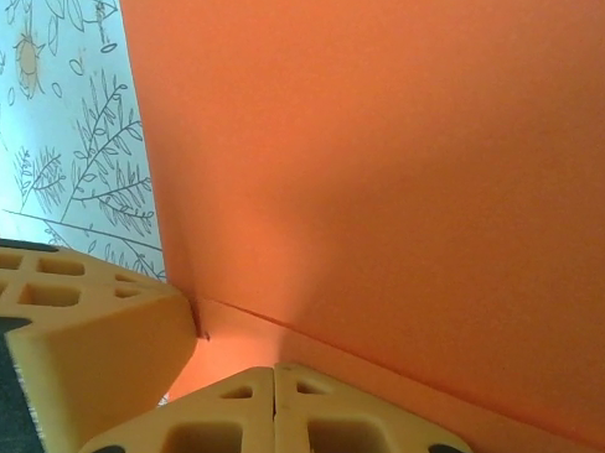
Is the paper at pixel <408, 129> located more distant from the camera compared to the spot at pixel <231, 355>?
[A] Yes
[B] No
[B]
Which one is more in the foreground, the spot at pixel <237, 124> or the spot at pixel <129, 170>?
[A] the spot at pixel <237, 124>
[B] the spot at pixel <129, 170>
[A]
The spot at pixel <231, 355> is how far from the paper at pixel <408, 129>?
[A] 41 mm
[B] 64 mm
[B]
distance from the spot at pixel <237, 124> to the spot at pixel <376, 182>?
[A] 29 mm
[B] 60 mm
[A]
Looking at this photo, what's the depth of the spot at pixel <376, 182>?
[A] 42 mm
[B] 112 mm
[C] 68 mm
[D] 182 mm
[C]
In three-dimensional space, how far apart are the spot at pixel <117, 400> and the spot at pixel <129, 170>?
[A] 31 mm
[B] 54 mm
[B]
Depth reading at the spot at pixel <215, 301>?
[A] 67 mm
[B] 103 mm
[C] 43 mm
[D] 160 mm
[B]
